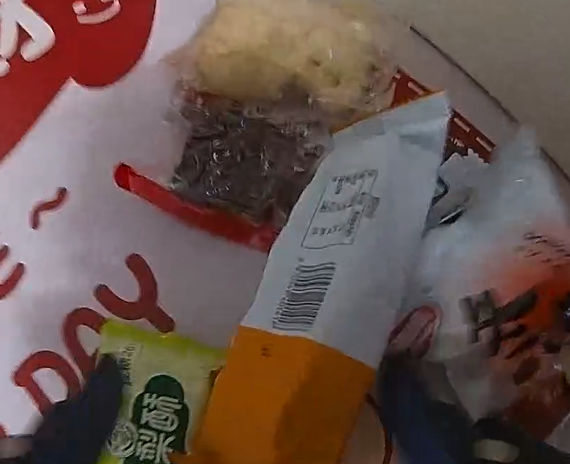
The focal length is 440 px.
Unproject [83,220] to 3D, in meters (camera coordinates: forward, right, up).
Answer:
(0.159, -0.078, 0.005)

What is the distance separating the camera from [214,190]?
5.81 inches

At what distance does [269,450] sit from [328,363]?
2.4 centimetres

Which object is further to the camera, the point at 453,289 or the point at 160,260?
the point at 160,260

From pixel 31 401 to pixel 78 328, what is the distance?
34 millimetres

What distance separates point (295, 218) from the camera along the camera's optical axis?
0.128m

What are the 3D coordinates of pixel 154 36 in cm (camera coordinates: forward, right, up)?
(19.2, -6.1, 9.6)

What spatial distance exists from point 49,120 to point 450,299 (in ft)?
0.575

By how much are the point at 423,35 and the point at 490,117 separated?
52mm

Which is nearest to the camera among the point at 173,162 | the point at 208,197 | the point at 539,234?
the point at 539,234

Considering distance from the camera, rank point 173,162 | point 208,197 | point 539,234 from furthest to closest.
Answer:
point 173,162 → point 208,197 → point 539,234

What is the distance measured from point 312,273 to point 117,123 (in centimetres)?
11.5

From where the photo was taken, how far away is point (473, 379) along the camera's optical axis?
109 mm

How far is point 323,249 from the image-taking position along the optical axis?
0.373ft

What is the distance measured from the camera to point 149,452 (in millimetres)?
118

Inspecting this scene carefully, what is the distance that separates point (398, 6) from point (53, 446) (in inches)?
8.83

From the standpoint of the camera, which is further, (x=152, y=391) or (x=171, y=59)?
(x=171, y=59)

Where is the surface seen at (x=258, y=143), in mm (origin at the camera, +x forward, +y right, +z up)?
(153, -9, 31)

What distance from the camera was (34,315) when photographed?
0.145 meters

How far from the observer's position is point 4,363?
138mm

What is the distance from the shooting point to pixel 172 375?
12.7 centimetres

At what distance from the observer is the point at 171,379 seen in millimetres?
126

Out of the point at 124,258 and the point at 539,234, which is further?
the point at 124,258
